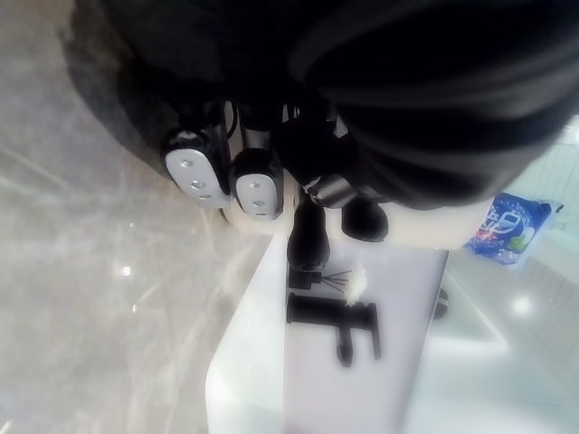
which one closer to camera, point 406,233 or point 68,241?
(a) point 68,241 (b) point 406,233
a
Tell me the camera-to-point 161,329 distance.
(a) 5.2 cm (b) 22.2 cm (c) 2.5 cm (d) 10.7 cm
d
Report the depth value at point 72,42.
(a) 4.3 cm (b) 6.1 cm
b
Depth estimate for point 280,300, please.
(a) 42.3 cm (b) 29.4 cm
a
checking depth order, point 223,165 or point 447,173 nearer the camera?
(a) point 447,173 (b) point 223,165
a
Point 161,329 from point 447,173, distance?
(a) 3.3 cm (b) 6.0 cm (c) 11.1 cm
c
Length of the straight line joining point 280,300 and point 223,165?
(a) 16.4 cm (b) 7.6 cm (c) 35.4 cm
c
